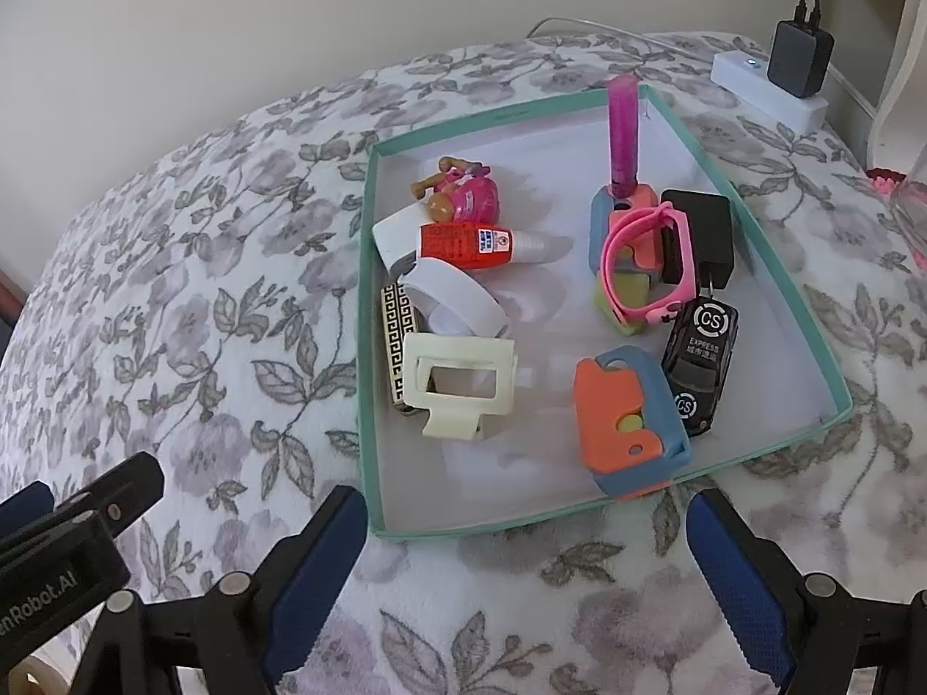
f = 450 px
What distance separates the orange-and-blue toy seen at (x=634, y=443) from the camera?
162 millimetres
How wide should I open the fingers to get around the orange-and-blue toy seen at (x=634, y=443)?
40 millimetres
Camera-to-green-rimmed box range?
211 millimetres
